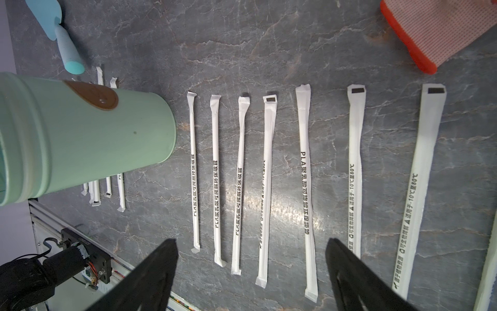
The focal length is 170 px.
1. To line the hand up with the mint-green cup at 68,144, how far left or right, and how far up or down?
161 millimeters to the left, then 25 millimeters up
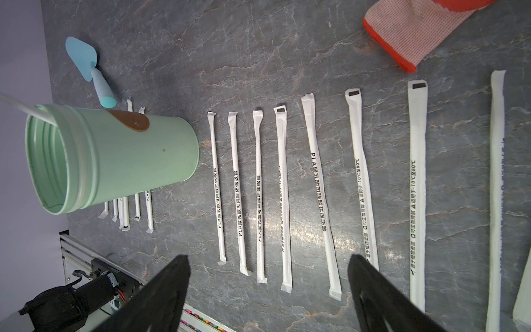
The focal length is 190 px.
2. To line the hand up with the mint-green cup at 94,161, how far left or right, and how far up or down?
170 millimeters to the left, then 6 millimeters up
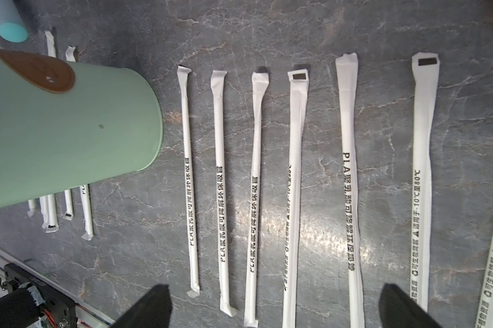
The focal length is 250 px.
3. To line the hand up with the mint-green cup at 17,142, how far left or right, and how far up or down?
161 millimeters to the left, then 29 millimeters up
